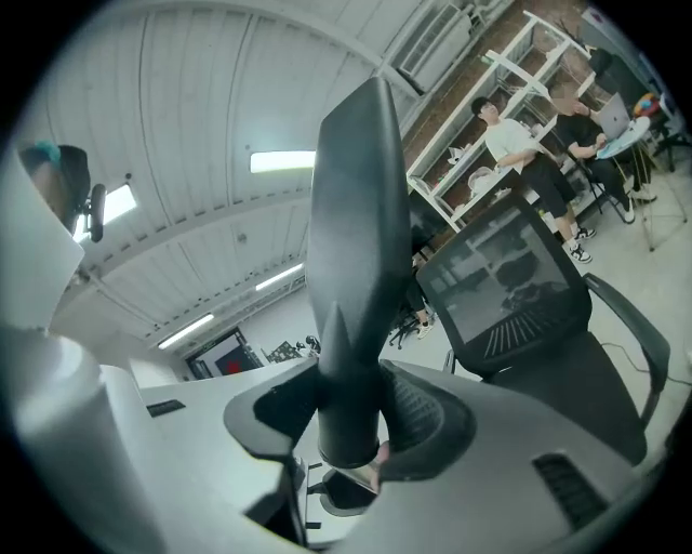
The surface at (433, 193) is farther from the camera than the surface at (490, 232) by 55.5 in.
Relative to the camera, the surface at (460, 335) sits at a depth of 20.6 in.
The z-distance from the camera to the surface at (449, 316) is 22.1 in.
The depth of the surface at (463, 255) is 20.4 in.
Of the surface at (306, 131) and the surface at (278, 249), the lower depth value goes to the surface at (306, 131).
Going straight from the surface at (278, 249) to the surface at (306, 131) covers 95.2 in.
